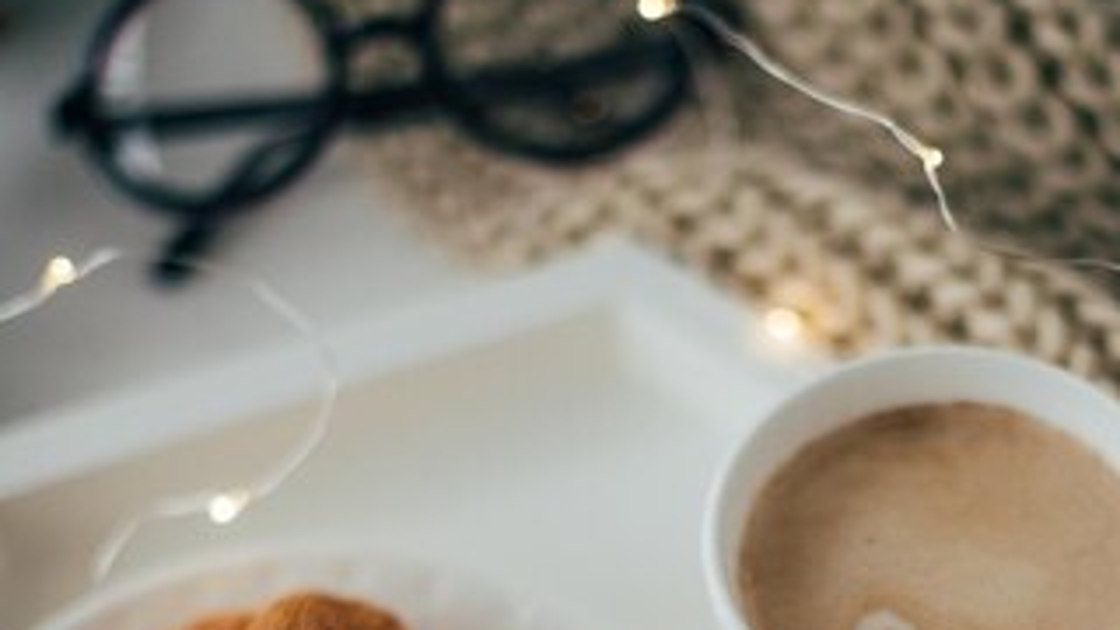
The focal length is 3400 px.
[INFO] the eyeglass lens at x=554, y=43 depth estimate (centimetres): 73.5
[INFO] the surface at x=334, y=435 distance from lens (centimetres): 65.1
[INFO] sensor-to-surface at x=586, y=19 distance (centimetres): 73.5
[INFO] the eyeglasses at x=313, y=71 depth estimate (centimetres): 73.7
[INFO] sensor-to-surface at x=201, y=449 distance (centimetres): 64.2
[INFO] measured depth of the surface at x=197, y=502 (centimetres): 64.8
